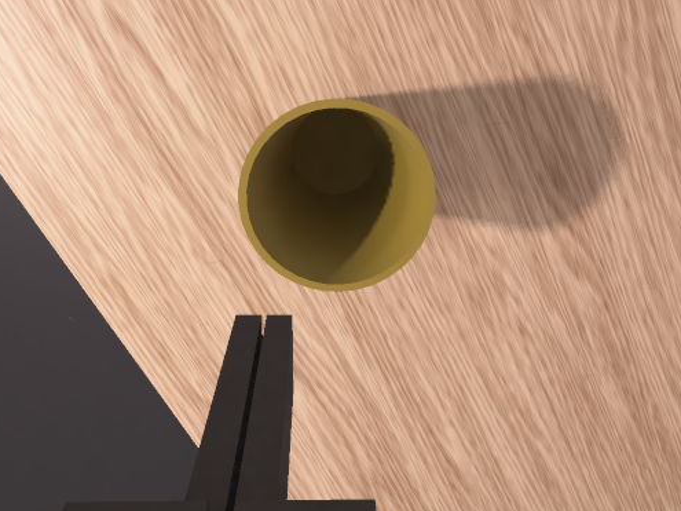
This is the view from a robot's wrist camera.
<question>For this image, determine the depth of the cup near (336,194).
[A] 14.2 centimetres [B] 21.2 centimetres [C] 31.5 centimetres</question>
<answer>[C] 31.5 centimetres</answer>
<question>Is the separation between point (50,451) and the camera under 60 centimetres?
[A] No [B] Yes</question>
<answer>[A] No</answer>
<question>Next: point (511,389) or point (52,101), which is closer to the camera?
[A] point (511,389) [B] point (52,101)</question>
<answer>[B] point (52,101)</answer>
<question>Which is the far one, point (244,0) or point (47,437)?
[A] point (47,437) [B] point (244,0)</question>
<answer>[A] point (47,437)</answer>
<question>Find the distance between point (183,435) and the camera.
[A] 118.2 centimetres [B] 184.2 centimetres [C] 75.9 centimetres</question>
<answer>[A] 118.2 centimetres</answer>
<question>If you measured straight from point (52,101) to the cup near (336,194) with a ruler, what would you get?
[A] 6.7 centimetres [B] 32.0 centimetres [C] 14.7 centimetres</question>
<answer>[C] 14.7 centimetres</answer>
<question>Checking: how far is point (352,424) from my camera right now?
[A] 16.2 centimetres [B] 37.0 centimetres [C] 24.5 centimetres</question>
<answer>[B] 37.0 centimetres</answer>
